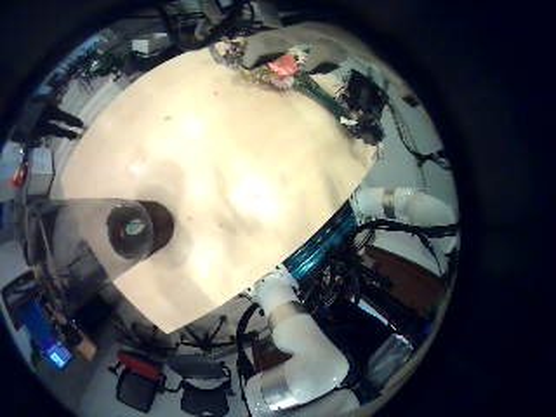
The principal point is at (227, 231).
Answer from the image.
Prompt: Where along the depth axis is point (268, 117), counting from the camera? I need it in centimeters.
Response: 24.7 cm.

Prompt: Please report the distance between the lens and point (294, 263). I need it in centimeters.
Response: 37.1 cm.

Prompt: Please give distance of point (195, 150) from point (115, 165). I need it in centimeters.
Response: 22.7 cm.

Prompt: distance camera point (127, 310)
I need it in centimeters.
Response: 112.4 cm.

